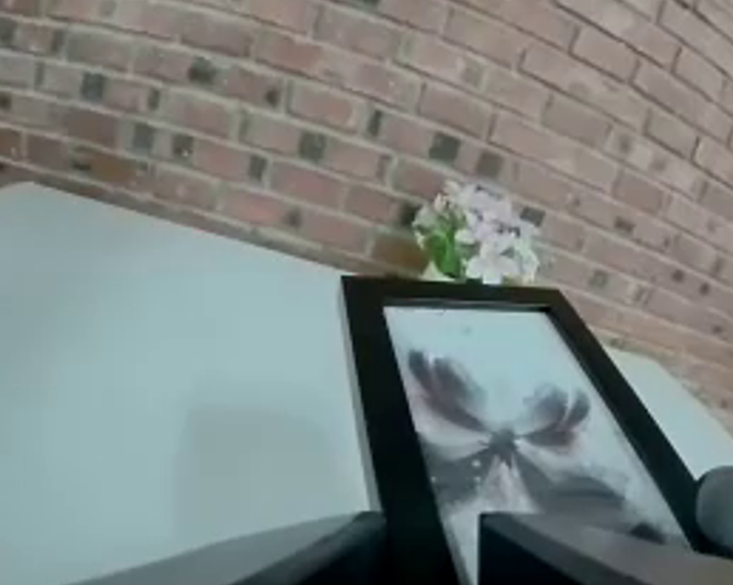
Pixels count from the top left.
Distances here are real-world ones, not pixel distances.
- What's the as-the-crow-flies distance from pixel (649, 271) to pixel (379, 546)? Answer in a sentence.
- distance from pixel (649, 271) to pixel (379, 546) is roughly 809 mm
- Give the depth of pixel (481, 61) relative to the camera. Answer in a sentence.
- The photo places pixel (481, 61) at a depth of 568 mm.
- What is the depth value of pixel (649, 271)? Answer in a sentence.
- Measured from the camera, pixel (649, 271) is 700 mm away.
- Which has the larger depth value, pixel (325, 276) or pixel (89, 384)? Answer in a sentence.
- Given pixel (325, 276) and pixel (89, 384), the farther one from the lens is pixel (325, 276).
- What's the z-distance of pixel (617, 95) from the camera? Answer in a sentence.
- The distance between the lens and pixel (617, 95) is 578 mm.
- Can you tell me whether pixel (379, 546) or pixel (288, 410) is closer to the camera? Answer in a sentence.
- The nearer to the camera, of pixel (379, 546) and pixel (288, 410), is pixel (379, 546).
